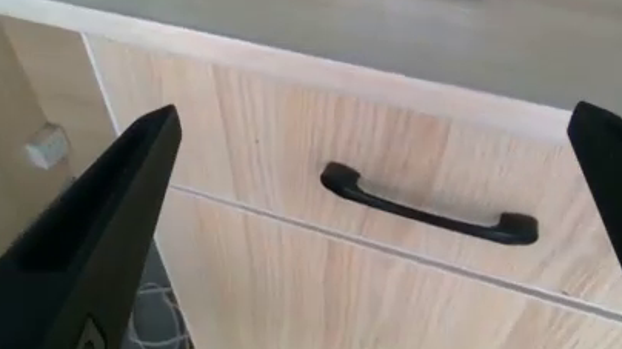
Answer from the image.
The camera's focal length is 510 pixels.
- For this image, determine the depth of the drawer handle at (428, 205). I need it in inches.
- The drawer handle at (428, 205) sits about 11.5 inches away.
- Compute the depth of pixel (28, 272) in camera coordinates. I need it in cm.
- Around 7.6 centimetres.
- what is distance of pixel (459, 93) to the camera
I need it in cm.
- It's about 23.4 centimetres away.
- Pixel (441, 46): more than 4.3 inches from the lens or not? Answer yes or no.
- yes
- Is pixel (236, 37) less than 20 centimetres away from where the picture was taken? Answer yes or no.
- no
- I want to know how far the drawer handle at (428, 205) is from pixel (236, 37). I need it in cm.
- It's about 14.4 centimetres.
